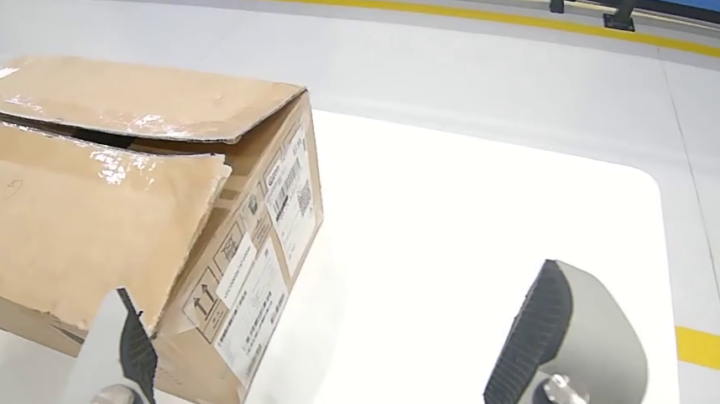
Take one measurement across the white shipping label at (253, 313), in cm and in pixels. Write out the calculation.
True span ≈ 9.5 cm
Edge pixels: (229, 366), (277, 262)
Span in the image = √((277 - 229)² + (366 - 262)²) = 115 px
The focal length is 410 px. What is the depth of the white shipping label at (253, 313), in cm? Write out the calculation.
Depth = focal length × true span / span in the image = 410 × 9.5 / 115 = 33.9 cm
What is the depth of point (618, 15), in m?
1.844
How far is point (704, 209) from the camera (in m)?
1.211
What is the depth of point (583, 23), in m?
1.908
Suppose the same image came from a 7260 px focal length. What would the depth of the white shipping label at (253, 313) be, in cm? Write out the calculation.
Depth = focal length × true span / span in the image = 7260 × 9.5 / 115 = 599.7 cm
